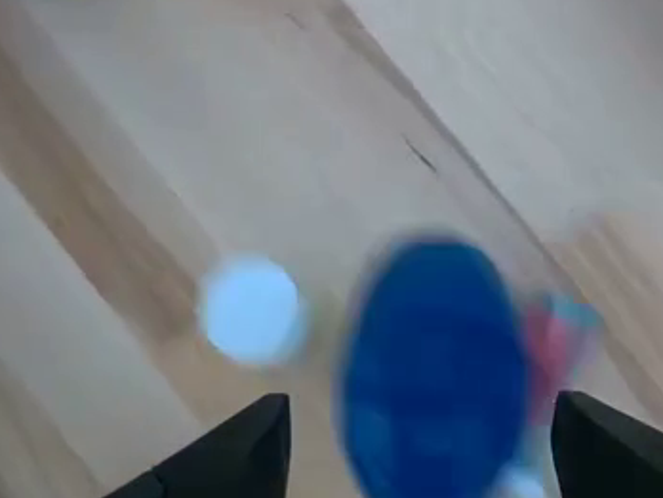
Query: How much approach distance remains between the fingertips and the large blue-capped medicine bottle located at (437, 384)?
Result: Approximately 0.5 in.
